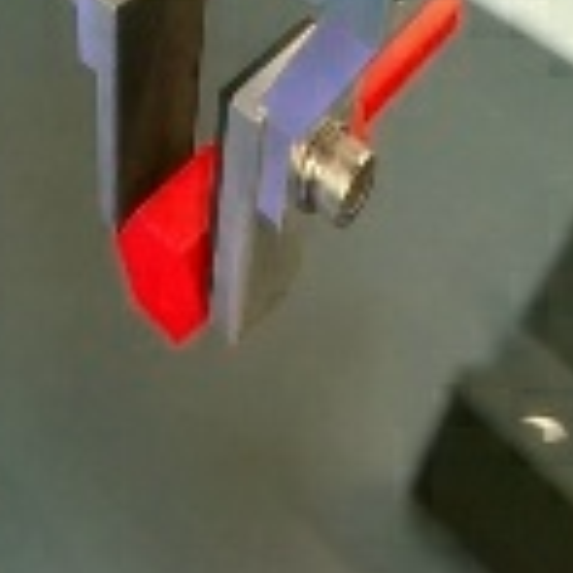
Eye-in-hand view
The spot at (556, 434) sits 24.3 cm from the camera.
The camera is separated from the spot at (381, 352) by 26.4 cm.
The spot at (381, 211) lies at roughly 29.2 cm from the camera.
Depth-wise, of the spot at (332, 201) and the spot at (497, 152), the nearer is the spot at (332, 201).
Judging by eye, the spot at (308, 109) is 11.5 cm from the camera.
Looking through the camera, the spot at (458, 60) is about 33.0 cm away.
